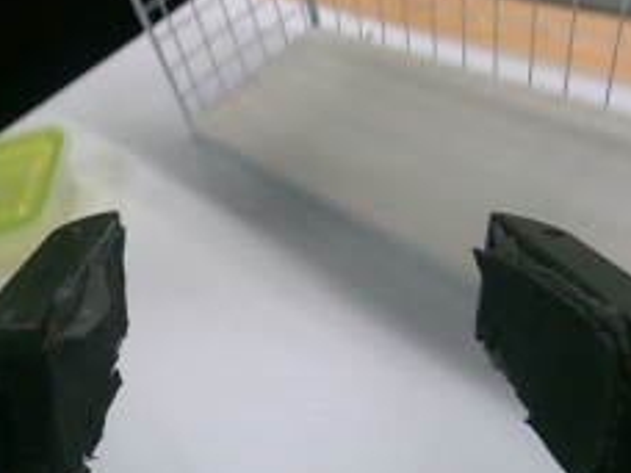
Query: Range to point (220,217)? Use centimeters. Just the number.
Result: 42.1
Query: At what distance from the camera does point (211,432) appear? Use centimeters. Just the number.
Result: 31.8
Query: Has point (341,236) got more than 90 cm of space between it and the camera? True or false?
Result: False.
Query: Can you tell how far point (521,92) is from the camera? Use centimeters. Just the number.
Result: 42.0
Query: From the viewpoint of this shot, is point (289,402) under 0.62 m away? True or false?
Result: True.
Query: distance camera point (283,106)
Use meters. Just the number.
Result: 0.468
